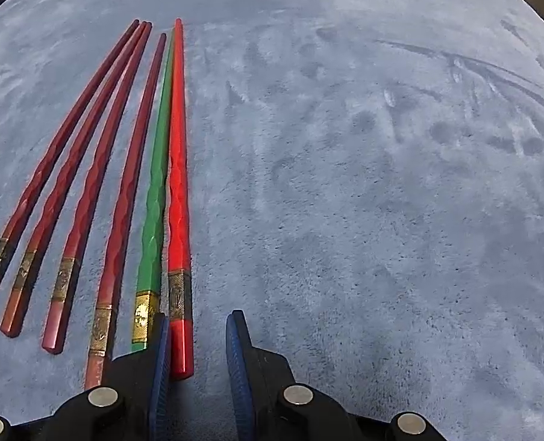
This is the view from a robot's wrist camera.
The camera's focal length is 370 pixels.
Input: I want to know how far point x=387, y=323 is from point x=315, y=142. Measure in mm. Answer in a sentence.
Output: As the crow flies, point x=387, y=323 to point x=315, y=142 is 91 mm.
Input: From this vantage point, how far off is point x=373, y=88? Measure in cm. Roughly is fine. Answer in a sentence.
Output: The estimated depth of point x=373, y=88 from the camera is 20 cm.
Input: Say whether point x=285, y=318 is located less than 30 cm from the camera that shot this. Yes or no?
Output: yes
